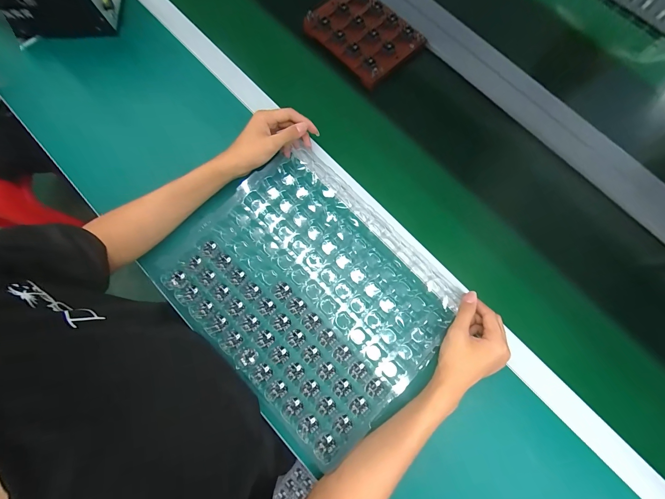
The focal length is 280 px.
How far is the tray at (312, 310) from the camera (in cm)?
41.2
